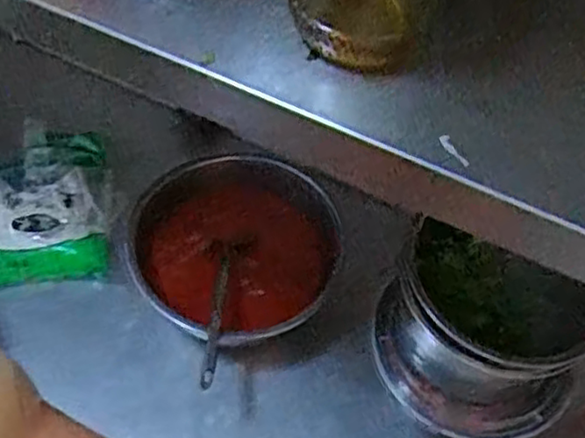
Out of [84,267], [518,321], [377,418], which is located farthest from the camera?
[84,267]

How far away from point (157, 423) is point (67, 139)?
31.1 cm

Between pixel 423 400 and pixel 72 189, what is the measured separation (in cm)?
40.9

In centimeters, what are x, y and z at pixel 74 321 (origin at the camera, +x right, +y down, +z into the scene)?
(-20.8, 9.7, 66.2)

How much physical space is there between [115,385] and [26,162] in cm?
25.6

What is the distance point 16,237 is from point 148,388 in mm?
201

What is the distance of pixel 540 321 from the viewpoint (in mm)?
541

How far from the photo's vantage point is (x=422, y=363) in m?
0.563

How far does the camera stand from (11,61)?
0.821m

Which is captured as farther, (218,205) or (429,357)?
(218,205)

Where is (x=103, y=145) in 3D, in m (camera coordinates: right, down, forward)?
(-0.199, -0.077, 0.732)

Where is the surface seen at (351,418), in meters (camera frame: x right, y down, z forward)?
(0.053, 0.179, 0.621)

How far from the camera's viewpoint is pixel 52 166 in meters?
0.717

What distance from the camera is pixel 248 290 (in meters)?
0.669

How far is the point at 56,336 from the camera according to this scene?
0.650 m

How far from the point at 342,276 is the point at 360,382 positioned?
98mm

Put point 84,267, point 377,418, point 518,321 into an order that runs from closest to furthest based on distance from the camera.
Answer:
point 518,321 < point 377,418 < point 84,267

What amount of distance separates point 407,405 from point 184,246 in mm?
261

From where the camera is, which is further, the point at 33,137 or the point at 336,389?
the point at 33,137

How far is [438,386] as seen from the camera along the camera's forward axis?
56.0 centimetres

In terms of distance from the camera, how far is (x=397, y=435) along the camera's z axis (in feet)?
2.017

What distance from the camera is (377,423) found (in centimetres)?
61.8
